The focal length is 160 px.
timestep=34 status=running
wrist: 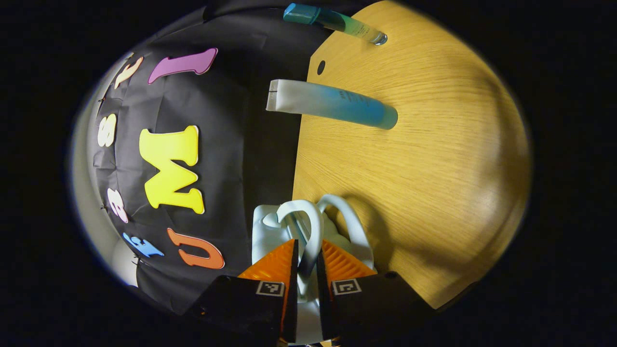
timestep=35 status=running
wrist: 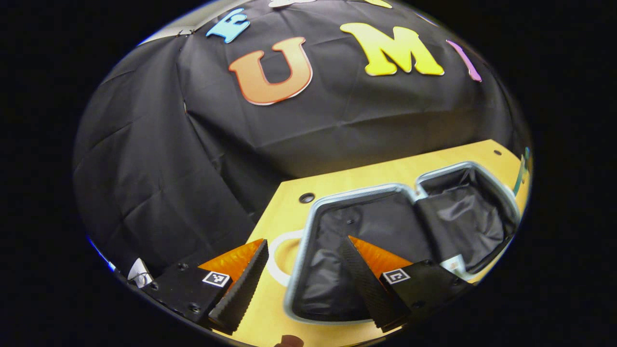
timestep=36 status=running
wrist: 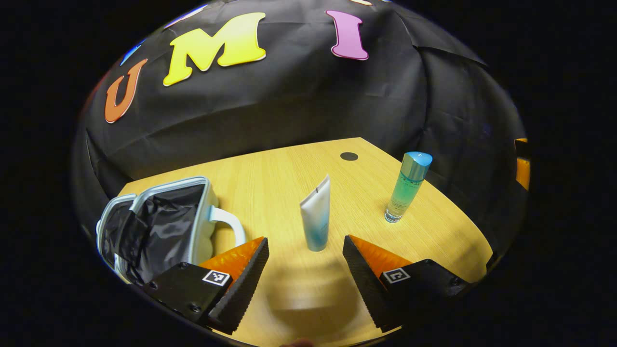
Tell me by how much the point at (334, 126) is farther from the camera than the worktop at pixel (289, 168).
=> My estimate is 4.9 inches.
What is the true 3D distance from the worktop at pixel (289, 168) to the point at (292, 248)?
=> Close to 9.1 inches.
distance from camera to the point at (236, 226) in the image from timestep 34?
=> The point at (236, 226) in the image from timestep 34 sits about 20.0 inches away.
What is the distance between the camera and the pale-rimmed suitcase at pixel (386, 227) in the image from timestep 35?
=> It's roughly 8.8 inches from the lens.
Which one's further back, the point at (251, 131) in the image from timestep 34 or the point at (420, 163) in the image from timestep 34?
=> The point at (251, 131) in the image from timestep 34.
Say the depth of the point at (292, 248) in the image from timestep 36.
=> It's roughly 7.9 inches from the lens.
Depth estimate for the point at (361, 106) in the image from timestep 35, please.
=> Roughly 16.1 inches.
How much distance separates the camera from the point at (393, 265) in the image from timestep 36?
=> Around 3.0 inches.
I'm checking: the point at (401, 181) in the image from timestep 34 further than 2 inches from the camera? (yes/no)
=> Yes.
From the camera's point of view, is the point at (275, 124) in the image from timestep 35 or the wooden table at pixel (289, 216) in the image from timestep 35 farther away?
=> The point at (275, 124) in the image from timestep 35 is further.
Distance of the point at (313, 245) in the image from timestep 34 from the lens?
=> Roughly 4.4 inches.
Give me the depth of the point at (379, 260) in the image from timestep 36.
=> 3.4 inches or so.
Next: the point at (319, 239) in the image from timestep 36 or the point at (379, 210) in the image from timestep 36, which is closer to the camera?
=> The nearer one is the point at (319, 239) in the image from timestep 36.
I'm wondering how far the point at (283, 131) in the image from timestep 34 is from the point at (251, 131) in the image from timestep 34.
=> Estimated: 4.0 inches.
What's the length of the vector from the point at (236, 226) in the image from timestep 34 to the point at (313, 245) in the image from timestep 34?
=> Approximately 20.0 inches.
